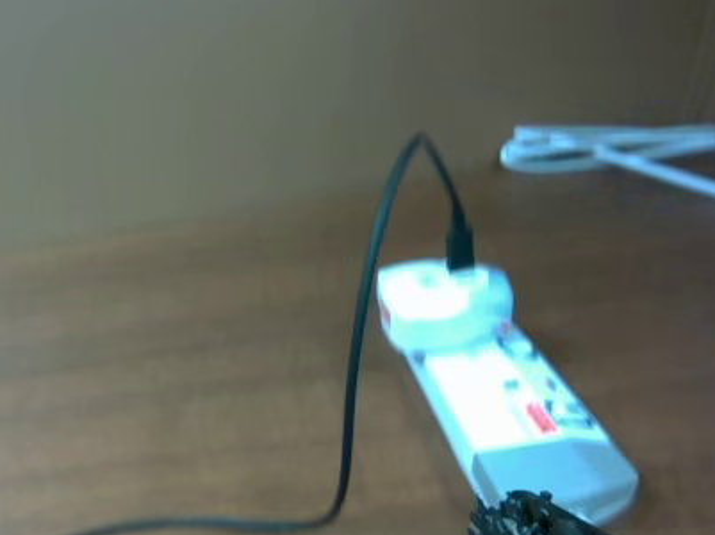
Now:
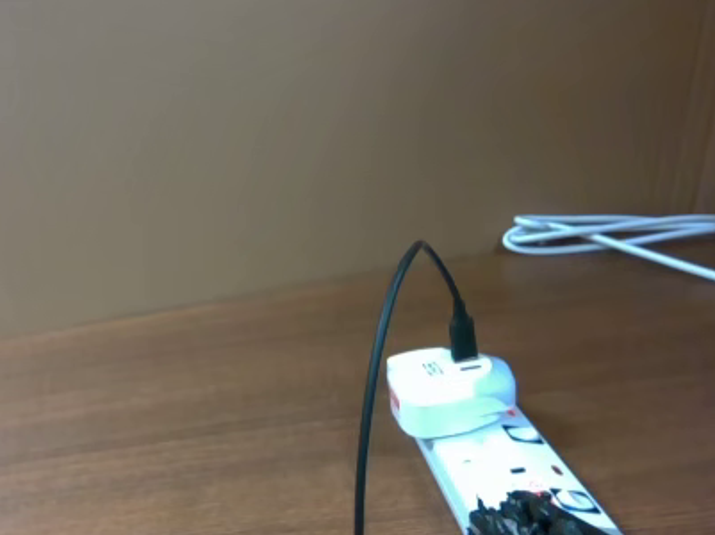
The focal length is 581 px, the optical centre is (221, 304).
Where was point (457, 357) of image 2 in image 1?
[453, 267]
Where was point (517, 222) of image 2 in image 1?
[517, 132]
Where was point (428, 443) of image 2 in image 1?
[419, 357]
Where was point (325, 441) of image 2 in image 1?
[312, 358]
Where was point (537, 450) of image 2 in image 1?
[532, 365]
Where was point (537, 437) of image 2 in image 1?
[532, 352]
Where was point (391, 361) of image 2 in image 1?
[382, 272]
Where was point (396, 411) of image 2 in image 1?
[387, 325]
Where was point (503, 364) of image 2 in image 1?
[501, 276]
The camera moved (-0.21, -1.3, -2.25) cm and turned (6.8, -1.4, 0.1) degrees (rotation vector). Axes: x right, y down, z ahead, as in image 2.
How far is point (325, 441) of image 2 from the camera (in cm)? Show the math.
Same point in image 1: (312, 358)
Lens distortion: small
With the camera's turn undone = (312, 358) rotated by (-6.8, 1.4, -0.1) degrees = (329, 429)
Shift in y = 429 - 441 = -12 px
Pixels from centre = 429 - 304 = 125 px
Depth = (focal length * move down - pixels from centre * move ahead) / shift = (581 * (-1.3) - 125 * (-2.25)) / (-12) = (-755.3 - (-281.25)) / (-12) = -474.05 / (-12) = 39.5 cm
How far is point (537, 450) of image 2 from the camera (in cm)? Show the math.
Same point in image 1: (532, 365)
Lens distortion: small
With the camera's turn undone = (532, 365) rotated by (-6.8, 1.4, -0.1) degrees = (557, 437)
Shift in x = 557 - 537 = 20 px
Pixels from centre = 557 - 221 = 336 px
Depth = (focal length * move right - pixels from centre * move ahead) / shift = (581 * (-0.21) - 336 * (-2.25)) / 20 = (-122.01 - (-756)) / 20 = 633.99 / 20 = 31.7 cm
